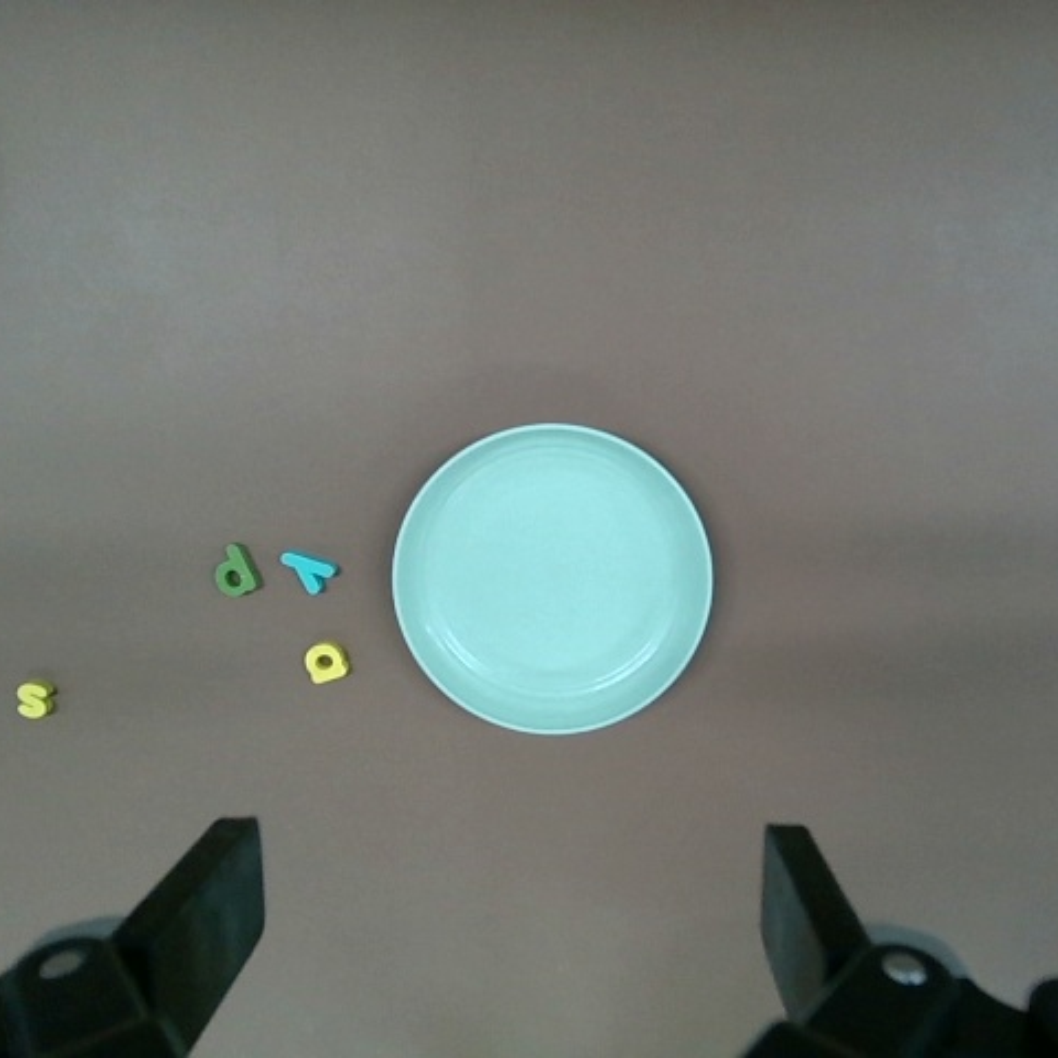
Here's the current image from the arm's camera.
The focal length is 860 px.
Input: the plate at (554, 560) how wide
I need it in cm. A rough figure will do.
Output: 20
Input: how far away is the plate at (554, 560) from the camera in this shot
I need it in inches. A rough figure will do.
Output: 22
